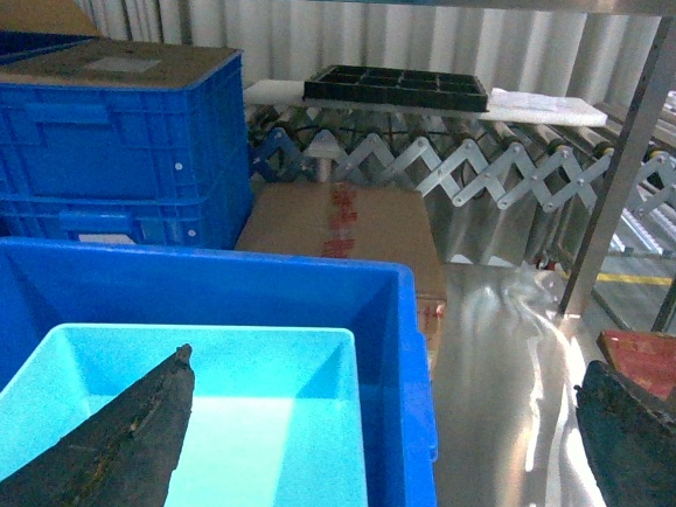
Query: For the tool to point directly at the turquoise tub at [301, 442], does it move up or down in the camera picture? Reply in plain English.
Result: Down, toward the turquoise tub at [301, 442].
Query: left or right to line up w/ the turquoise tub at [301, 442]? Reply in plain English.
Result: From what I can see, left.
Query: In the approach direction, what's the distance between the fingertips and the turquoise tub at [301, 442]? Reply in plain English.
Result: 0.260 metres in the pointing direction.
